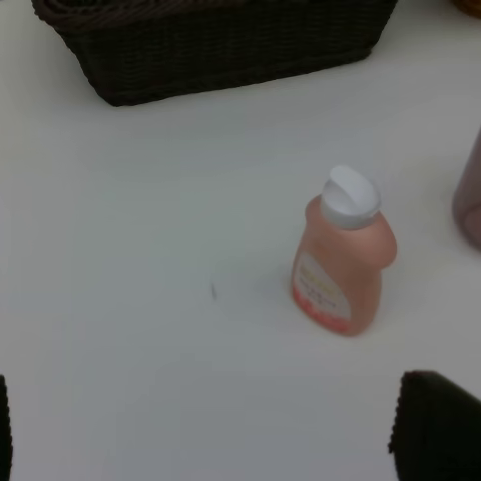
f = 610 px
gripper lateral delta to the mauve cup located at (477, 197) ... 17cm right.
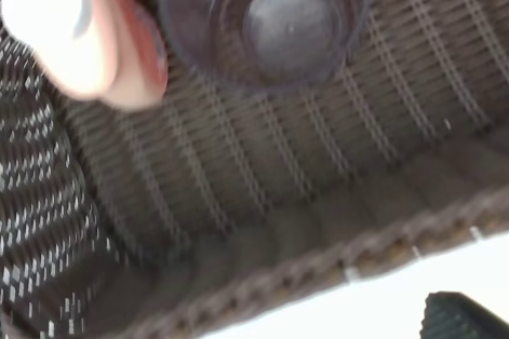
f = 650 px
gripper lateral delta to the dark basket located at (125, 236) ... 4cm left.
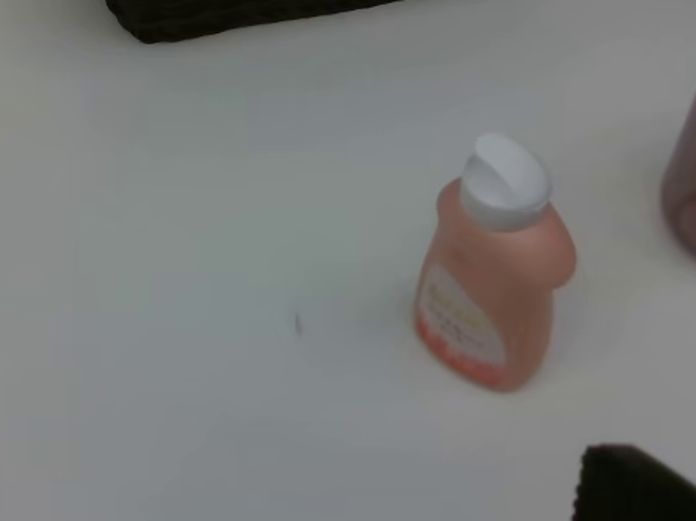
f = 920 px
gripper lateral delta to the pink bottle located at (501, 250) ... 8cm right.
